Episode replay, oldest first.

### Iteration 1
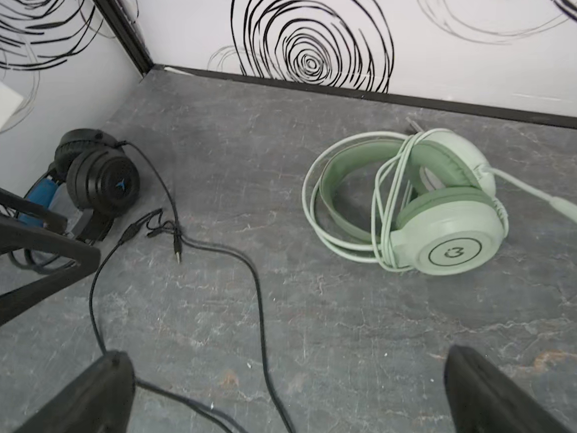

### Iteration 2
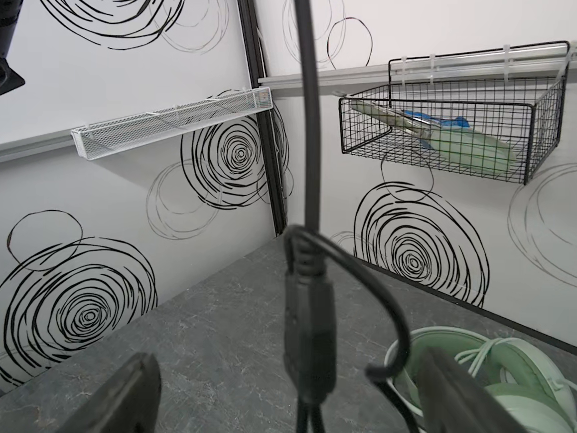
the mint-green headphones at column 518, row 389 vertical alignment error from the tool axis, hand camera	down 27.8 centimetres
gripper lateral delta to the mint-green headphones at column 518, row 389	right 26.0 centimetres
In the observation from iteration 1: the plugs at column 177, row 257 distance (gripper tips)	41.5 centimetres
